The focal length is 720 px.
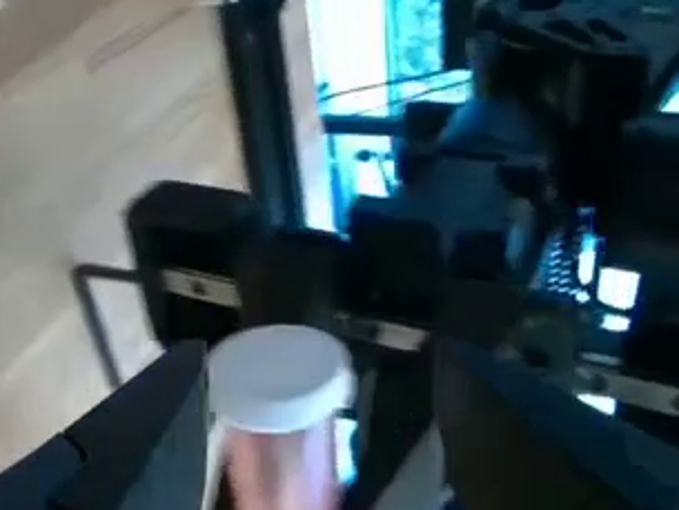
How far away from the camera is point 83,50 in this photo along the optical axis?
0.417 meters

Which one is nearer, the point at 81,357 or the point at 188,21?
the point at 81,357

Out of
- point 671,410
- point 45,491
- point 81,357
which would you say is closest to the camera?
point 45,491

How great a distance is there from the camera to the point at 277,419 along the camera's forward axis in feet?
0.460

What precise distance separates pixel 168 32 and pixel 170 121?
0.063 metres

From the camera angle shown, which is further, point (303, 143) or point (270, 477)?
point (303, 143)

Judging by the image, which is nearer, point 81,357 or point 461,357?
point 461,357

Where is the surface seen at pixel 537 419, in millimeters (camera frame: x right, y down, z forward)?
(21, 18, 80)

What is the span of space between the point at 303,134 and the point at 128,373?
343mm

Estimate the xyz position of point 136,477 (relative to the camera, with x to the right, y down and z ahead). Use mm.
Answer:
(-18, 20, 64)

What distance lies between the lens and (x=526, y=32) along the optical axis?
0.304m

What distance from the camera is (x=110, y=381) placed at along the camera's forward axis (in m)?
0.485

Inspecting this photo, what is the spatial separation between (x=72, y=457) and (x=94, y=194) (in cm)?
40.2

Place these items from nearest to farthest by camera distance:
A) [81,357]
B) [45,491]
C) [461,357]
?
[45,491] → [461,357] → [81,357]

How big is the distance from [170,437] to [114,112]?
41.3cm

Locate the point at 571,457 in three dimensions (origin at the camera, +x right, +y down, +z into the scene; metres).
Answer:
(0.022, 0.019, 0.071)

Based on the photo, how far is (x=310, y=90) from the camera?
760 millimetres

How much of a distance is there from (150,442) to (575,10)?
297mm

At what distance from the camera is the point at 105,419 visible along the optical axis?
75mm

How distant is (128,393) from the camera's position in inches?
3.28

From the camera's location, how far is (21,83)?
14.70 inches

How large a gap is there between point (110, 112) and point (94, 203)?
0.196ft

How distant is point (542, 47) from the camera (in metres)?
0.299
